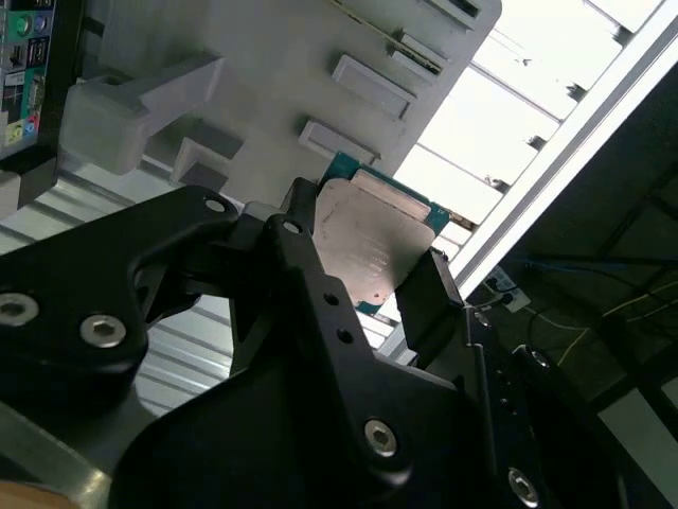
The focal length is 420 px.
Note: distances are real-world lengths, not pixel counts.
Q1. What is the distance between the spot at [657, 466] and the spot at [23, 18], measured point to point?
A1. About 1909 mm.

Q2. Point to the cpu, then give the depth in mm.
A2. [373, 246], 150 mm

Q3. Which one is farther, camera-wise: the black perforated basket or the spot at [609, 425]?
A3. No black perforated basket in view.

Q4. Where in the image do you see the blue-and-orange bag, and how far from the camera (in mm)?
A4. Not in frame.

